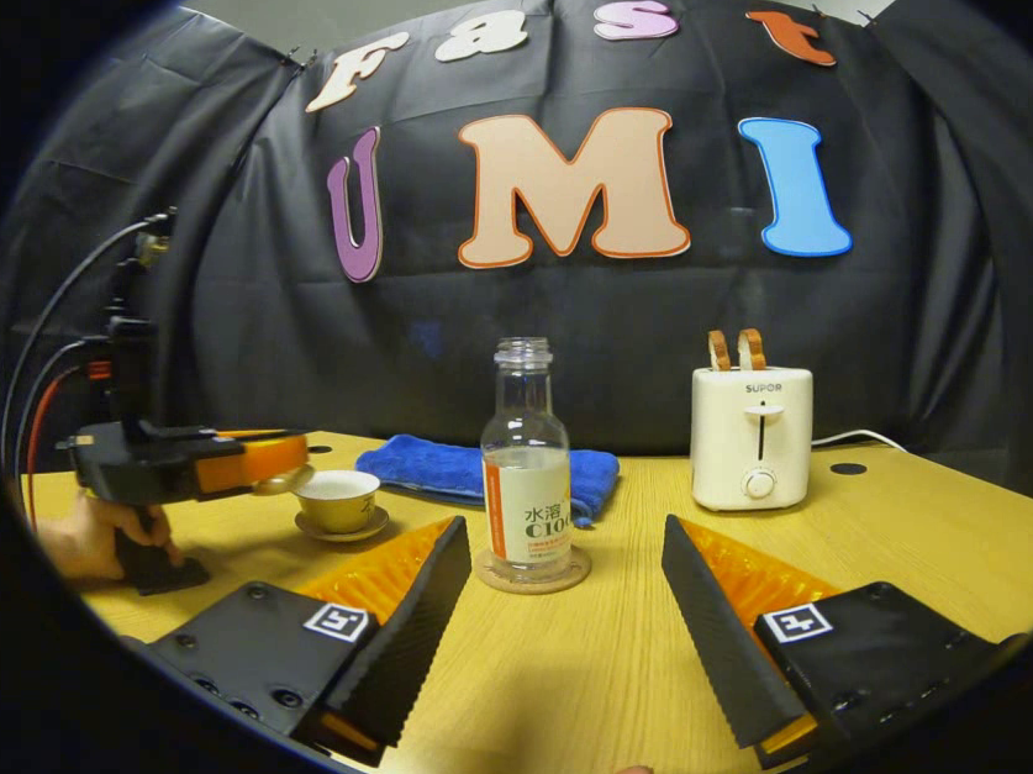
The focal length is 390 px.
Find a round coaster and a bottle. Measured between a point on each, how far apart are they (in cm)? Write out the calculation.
Round coaster: pixel (576, 574), depth ~ 27.9 cm
Bottle: pixel (527, 435), depth ~ 26.7 cm
Difference in the image plane ~ 14.6 cm
Depth difference = 27.9 - 26.7 = 1.2 cm
Distance = sqrt(difference in the image plane**2 + depth difference**2) = sqrt(14.6**2 + 1.2**2) = 14.6 cm
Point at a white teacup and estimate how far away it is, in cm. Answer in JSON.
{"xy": [335, 496], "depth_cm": 28.4}
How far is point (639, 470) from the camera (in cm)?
58.1
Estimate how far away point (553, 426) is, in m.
0.28
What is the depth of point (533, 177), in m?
0.61
